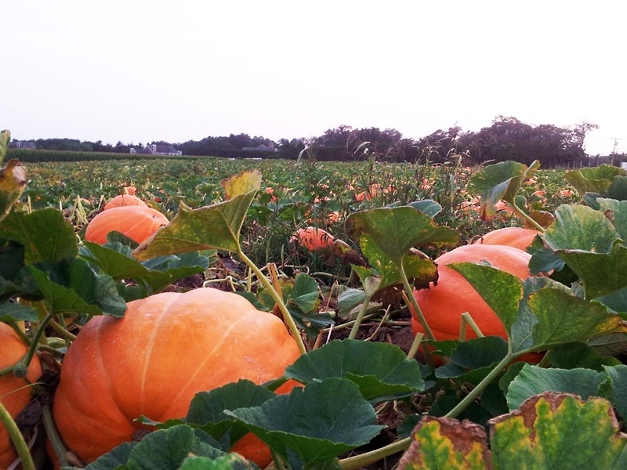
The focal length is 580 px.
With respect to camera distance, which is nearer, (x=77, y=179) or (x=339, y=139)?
(x=339, y=139)

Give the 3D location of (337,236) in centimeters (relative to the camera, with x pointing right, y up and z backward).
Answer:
(12, -1, -279)

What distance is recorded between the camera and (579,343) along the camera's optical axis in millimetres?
984

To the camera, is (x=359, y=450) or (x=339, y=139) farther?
(x=339, y=139)

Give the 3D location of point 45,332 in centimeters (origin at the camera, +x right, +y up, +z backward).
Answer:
(-72, -26, -157)

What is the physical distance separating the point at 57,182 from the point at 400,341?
6.07 metres

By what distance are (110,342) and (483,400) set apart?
0.68 metres

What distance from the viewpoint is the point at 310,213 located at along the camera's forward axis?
3231mm

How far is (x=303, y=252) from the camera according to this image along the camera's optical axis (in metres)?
2.97

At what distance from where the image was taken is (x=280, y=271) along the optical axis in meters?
2.60

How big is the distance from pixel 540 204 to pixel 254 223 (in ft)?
5.00

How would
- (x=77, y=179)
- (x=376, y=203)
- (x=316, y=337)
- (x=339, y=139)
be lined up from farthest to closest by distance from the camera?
(x=77, y=179) → (x=339, y=139) → (x=376, y=203) → (x=316, y=337)

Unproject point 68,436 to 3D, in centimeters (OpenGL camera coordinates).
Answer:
(-44, -36, -104)

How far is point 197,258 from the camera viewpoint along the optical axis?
1.34m

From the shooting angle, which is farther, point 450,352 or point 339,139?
point 339,139

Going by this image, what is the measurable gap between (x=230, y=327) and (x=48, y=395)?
0.36m

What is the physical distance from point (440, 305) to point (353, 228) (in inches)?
16.9

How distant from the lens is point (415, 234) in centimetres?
110

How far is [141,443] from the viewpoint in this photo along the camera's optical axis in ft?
1.96

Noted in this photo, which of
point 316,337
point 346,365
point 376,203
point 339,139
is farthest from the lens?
point 339,139

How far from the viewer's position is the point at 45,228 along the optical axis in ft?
3.28

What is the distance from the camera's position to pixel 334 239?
104 inches

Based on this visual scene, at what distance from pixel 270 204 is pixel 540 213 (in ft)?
5.53
